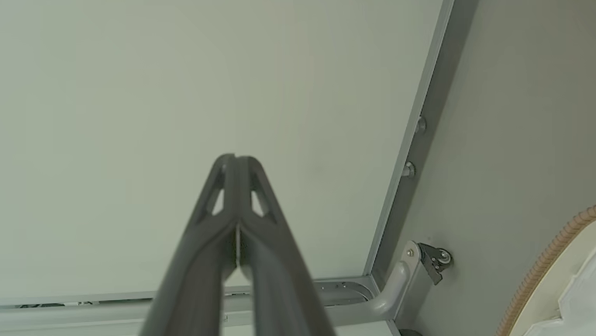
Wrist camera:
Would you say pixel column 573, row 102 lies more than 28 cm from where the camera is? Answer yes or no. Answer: Yes
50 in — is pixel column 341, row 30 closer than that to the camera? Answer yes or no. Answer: Yes
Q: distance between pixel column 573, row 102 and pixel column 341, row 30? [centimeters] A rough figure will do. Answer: 32 cm
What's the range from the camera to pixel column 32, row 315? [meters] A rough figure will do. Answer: 0.74 m
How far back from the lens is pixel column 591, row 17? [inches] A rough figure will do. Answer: 20 in
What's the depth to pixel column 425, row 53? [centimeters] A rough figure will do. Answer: 69 cm
